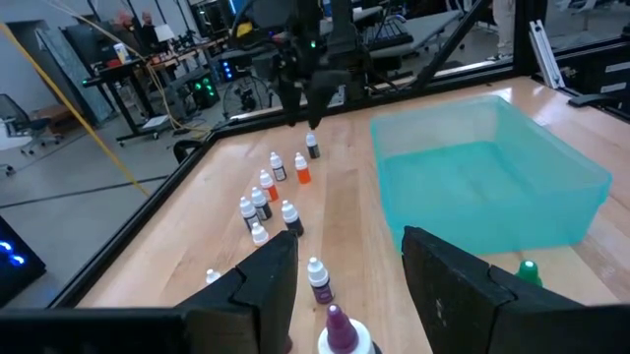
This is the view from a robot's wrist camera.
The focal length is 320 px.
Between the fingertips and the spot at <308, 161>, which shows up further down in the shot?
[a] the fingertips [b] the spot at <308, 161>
[a]
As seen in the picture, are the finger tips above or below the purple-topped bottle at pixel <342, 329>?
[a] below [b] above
[b]
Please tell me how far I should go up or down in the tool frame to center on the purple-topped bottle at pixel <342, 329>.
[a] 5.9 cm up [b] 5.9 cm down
[b]
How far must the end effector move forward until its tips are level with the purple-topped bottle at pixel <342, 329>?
1.7 cm
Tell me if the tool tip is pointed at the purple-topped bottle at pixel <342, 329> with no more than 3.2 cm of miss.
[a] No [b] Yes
[a]
